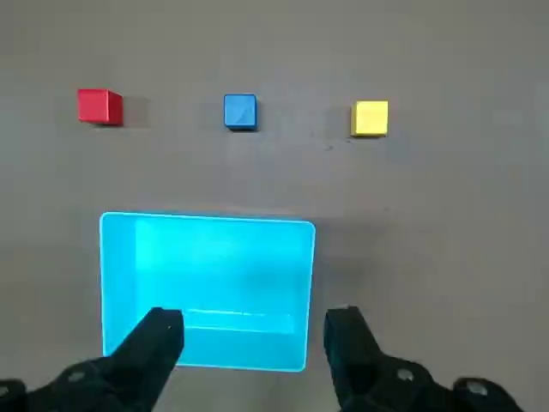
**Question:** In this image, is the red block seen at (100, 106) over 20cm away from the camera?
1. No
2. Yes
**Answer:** 2.

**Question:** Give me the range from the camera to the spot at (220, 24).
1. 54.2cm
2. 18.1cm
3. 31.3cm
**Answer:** 1.

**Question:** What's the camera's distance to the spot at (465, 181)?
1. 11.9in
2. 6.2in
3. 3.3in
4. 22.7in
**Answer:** 4.

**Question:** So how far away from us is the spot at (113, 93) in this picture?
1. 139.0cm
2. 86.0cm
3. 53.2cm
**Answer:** 3.

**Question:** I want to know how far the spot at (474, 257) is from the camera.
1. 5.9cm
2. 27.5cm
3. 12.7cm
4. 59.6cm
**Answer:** 4.

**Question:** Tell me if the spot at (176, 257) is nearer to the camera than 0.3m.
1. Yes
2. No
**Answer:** 2.

